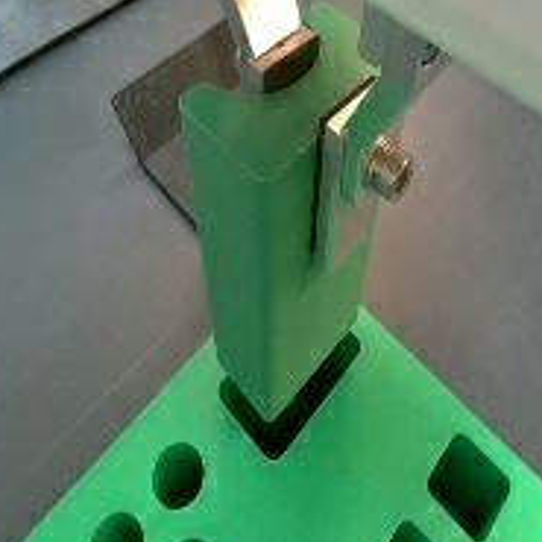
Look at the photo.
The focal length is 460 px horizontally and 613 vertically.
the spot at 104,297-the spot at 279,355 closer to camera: the spot at 279,355
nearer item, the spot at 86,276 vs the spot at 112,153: the spot at 86,276
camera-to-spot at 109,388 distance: 10.5 inches
